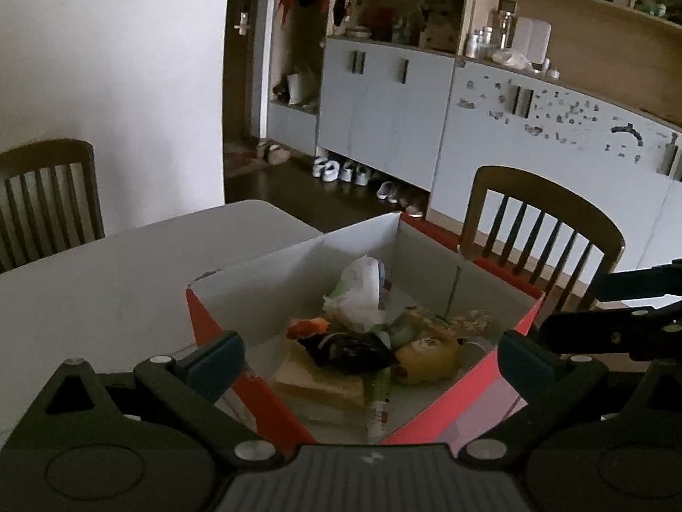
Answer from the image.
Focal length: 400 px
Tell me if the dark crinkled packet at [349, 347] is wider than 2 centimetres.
Yes
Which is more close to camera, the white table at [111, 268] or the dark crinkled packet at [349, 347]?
The dark crinkled packet
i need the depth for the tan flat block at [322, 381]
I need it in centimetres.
31.3 centimetres
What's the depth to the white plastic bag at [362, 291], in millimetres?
356 millimetres
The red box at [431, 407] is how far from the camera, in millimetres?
244 millimetres
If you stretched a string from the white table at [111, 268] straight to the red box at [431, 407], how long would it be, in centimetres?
46.6 centimetres
